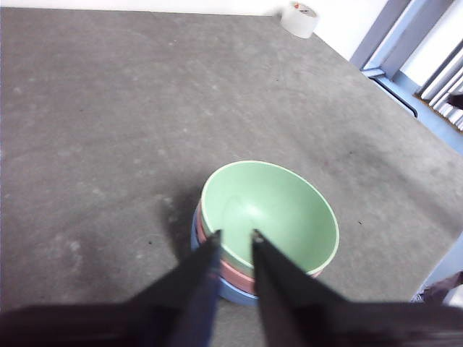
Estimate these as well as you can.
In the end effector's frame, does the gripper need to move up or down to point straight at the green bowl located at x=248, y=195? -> down
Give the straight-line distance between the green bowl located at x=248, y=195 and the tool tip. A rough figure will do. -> roughly 0.30 metres
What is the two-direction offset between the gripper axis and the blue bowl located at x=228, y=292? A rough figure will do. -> 0.01 metres left, 0.16 metres down
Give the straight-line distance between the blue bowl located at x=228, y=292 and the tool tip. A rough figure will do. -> roughly 0.23 metres
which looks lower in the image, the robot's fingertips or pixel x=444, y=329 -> pixel x=444, y=329
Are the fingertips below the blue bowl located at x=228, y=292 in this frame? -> no
